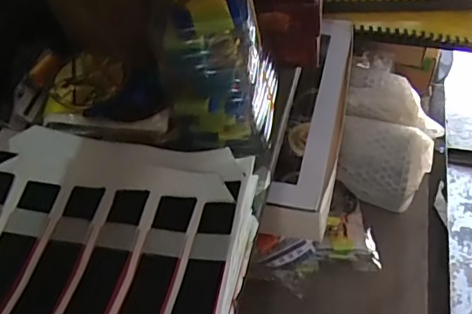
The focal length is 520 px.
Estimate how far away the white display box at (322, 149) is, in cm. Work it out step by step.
Edge pixels: (338, 19), (288, 237)
Actual size ~ 27.5 cm
Size in the image = sqrt((338 - 288)**2 + (237 - 19)**2) = 224 px
Distance = focal length * actual size / size in the image = 520 * 27.5 / 224 = 63.8 cm
